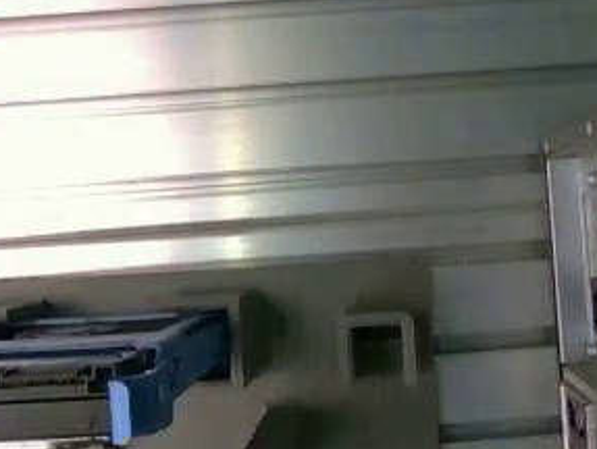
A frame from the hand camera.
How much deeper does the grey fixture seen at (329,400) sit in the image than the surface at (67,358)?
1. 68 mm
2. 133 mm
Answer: 2
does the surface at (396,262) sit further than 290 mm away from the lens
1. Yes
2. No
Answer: 1
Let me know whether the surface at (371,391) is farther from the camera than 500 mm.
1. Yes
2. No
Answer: 2
